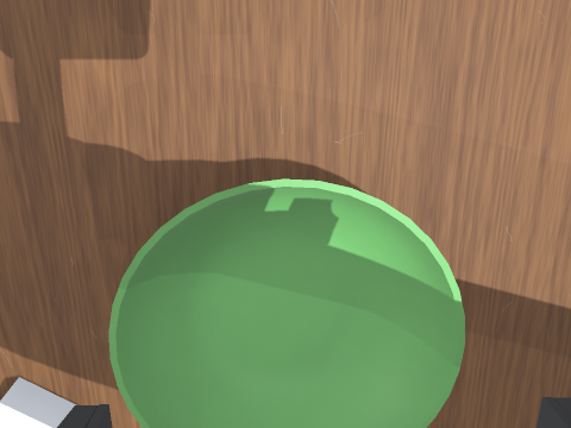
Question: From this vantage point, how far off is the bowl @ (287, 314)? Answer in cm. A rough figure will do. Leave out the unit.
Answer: 23

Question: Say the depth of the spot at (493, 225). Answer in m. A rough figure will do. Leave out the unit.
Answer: 0.22

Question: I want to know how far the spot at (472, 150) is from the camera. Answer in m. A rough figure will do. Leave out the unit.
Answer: 0.21

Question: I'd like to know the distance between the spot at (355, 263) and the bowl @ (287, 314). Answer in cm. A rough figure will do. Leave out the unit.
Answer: 4

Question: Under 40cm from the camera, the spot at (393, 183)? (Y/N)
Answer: Y

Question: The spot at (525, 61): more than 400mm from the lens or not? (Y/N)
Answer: N

